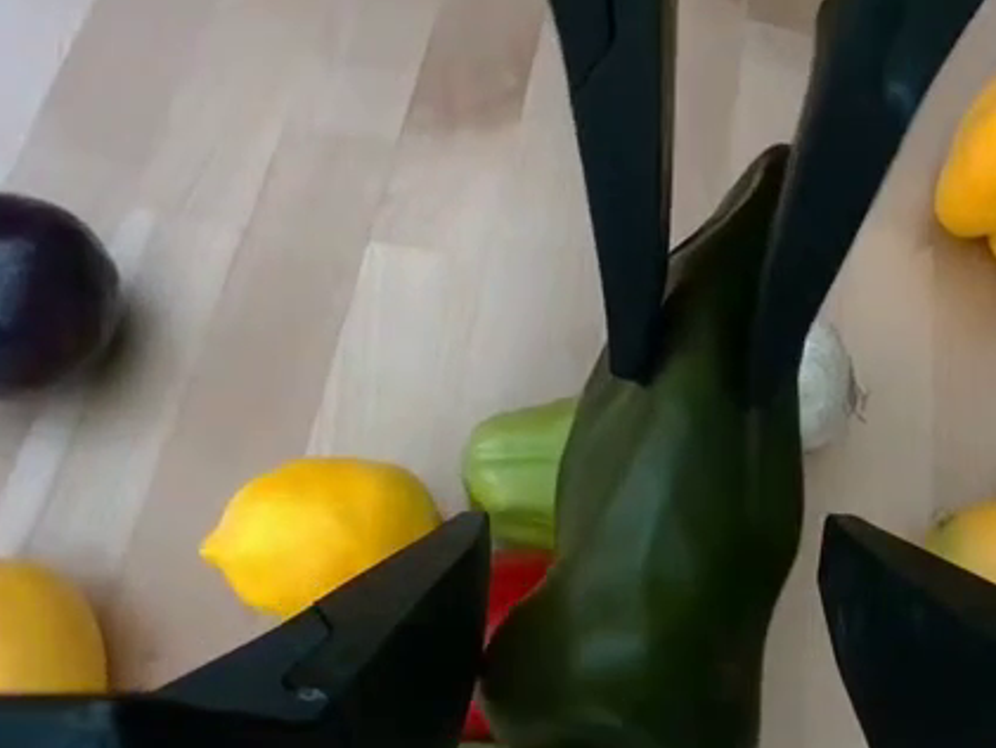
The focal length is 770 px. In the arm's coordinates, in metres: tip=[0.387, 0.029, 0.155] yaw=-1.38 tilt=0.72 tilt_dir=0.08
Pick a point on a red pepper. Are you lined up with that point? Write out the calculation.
Red pepper: pixel (519, 564)
Spot straight below the gripper: (661, 547)
Error right in the image ≈ -0.021 m
Error up in the image ≈ 0.018 m (measured parallel to the ground, though from here the point appears below the landing spot)
Image right, in the arm's axes = (cos(yaw), sin(yaw)) = (cos(-1.38), sin(-1.38)) = (0.190, -0.982)
Image up, in the arm's axes = (-sin(yaw), cos(yaw)) = (0.982, 0.190)
Move = error right × image right + error up × image up = -0.021 × (0.190, -0.982) + 0.018 × (0.982, 0.190) = (0.014, 0.024) m
New position = tip + move = (0.387, 0.029) + (0.014, 0.024) = (0.401, 0.053) m
Length of the move = √(0.014² + 0.024²) = 0.028 m
Lined up (within 0.02 m)? 0.028 ≥ 0.02, so no
